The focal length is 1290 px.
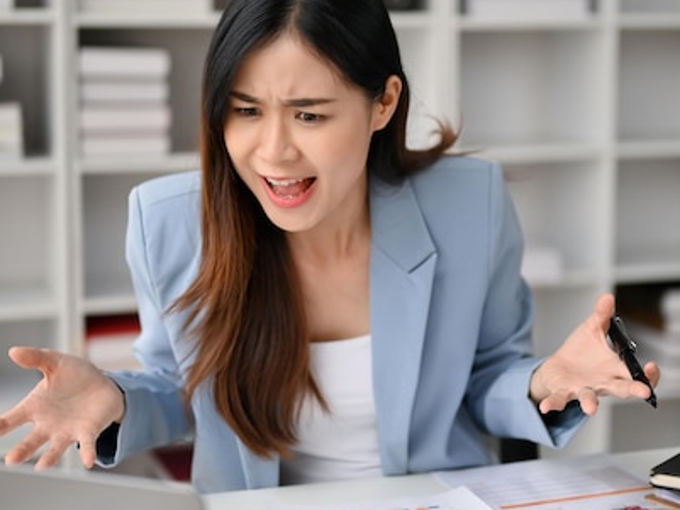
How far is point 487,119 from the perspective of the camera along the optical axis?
365 centimetres

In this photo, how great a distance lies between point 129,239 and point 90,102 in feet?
4.13

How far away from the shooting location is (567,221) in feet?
11.8

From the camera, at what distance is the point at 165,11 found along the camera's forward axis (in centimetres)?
308

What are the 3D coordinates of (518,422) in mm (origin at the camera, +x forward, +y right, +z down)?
(1793, 247, 233)

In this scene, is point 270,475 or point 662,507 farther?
point 270,475

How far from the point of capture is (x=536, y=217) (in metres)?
3.71

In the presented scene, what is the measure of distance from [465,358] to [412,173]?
29 centimetres

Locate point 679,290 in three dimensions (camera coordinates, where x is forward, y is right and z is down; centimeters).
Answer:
(362, 95, 10)

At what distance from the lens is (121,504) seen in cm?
113

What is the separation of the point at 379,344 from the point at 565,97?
6.33 ft

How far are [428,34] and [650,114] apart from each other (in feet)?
2.86

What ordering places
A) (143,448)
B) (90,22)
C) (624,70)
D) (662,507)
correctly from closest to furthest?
(662,507)
(143,448)
(90,22)
(624,70)

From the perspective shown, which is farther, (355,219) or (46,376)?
(355,219)

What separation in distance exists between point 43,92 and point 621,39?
65.0 inches

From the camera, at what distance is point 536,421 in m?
1.74

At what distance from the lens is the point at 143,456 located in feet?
11.2

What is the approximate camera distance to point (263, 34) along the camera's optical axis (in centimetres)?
165

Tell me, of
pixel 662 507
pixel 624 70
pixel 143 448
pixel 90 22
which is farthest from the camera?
pixel 624 70

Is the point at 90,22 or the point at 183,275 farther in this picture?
the point at 90,22

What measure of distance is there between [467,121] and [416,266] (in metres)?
1.80

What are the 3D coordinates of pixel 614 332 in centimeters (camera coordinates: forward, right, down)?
(154, 33, 9)

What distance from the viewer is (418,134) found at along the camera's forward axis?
3.36m
